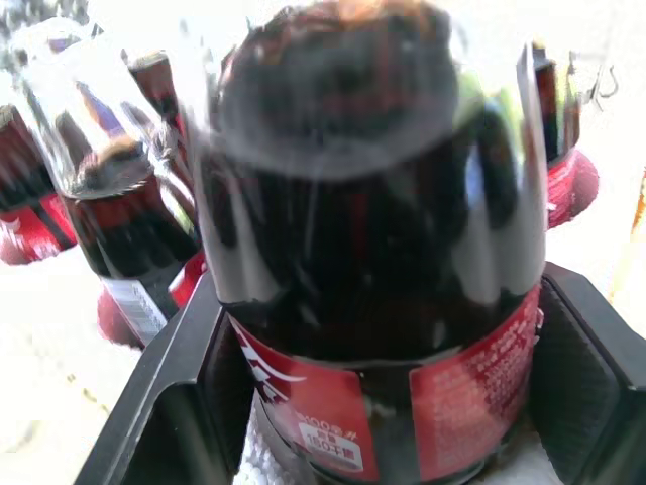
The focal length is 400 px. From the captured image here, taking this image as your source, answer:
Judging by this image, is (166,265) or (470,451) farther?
(166,265)

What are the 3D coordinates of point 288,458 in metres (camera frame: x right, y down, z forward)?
(-0.006, 0.040, 0.074)

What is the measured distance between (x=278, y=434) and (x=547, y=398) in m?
0.048

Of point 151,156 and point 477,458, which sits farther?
point 151,156

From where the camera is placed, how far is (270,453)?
0.080m

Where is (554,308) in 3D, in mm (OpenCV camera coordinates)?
(40, 11, 67)

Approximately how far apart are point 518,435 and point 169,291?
9.5cm

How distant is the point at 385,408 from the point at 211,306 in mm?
34

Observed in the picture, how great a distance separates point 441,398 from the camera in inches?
2.22

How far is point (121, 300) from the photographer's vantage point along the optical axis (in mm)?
119

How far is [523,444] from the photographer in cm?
7.0

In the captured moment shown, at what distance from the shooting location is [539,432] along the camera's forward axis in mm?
70

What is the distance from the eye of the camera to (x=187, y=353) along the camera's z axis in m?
0.062

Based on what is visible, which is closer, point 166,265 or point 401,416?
point 401,416

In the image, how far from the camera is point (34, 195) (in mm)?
157

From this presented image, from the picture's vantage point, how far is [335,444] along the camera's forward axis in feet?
0.200

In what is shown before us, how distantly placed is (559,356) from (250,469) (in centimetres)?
6.3
